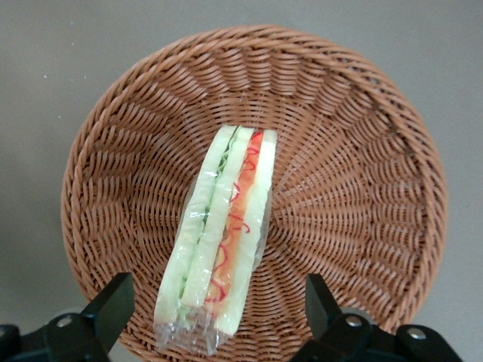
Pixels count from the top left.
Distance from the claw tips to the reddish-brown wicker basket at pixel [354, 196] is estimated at 15.2 centimetres.
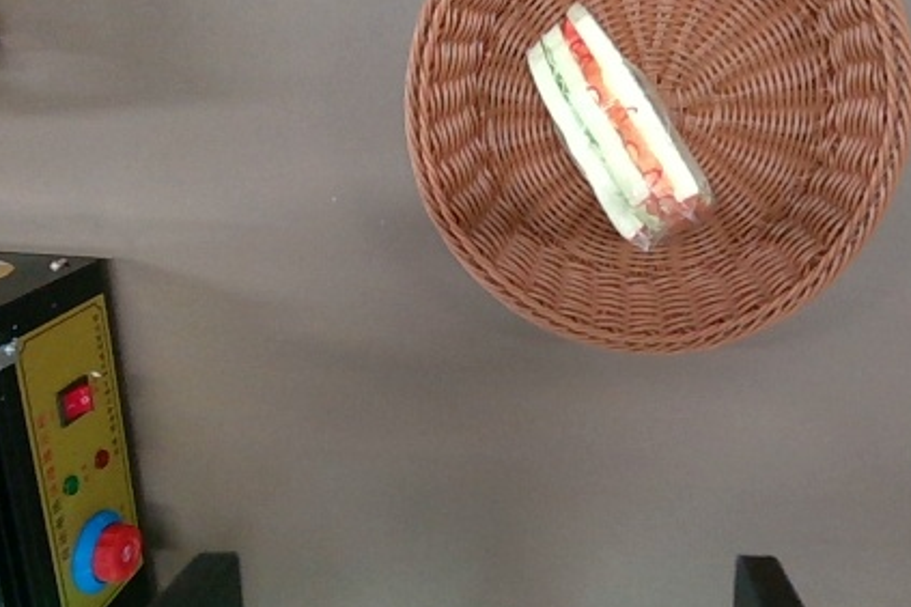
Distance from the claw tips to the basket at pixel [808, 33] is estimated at 43.2 centimetres.
